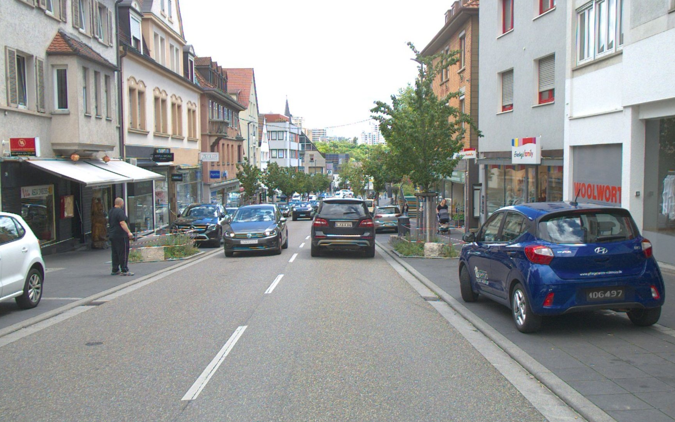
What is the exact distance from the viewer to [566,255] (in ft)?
23.2

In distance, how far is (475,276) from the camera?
949 centimetres

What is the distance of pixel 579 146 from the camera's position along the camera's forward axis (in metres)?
17.3

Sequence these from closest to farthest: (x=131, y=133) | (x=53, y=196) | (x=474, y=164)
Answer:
(x=53, y=196)
(x=131, y=133)
(x=474, y=164)

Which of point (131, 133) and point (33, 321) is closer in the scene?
point (33, 321)

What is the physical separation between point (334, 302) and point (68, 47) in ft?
48.0

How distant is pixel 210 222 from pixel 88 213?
4.31 meters

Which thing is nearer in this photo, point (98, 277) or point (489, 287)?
point (489, 287)

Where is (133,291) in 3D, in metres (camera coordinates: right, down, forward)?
(-3.86, 1.45, 11.91)

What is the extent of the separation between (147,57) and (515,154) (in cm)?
1792

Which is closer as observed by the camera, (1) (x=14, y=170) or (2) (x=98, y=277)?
(2) (x=98, y=277)

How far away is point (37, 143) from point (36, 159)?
31.6 inches

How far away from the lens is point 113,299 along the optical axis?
420 inches

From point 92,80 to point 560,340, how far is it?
18.5m

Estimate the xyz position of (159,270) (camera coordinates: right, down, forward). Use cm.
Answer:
(-434, 139, 1541)

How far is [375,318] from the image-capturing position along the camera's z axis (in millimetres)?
8460

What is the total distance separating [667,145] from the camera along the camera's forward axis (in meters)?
13.5

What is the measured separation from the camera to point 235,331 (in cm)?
759

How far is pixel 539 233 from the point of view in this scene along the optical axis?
7283mm

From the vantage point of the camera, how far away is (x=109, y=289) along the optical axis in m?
12.0

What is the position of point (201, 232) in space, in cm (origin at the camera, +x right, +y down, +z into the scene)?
(-505, 77, 2335)

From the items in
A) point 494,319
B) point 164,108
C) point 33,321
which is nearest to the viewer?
point 494,319

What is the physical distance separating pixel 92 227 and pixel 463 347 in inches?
747
